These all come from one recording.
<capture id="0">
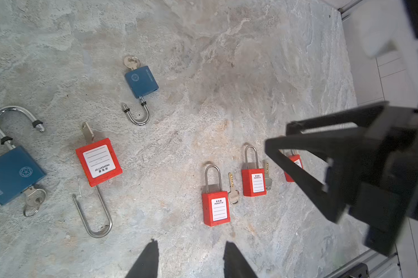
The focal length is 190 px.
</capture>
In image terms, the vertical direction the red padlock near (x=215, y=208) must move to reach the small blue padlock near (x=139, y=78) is up.
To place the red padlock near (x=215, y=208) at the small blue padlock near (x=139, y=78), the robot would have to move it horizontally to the left in the image.
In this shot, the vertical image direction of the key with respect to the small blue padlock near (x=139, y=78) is down.
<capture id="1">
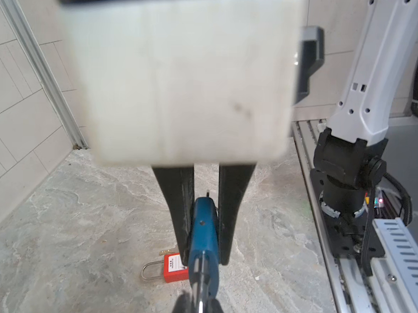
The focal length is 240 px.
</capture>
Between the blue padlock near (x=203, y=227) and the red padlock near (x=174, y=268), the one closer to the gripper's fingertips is the blue padlock.
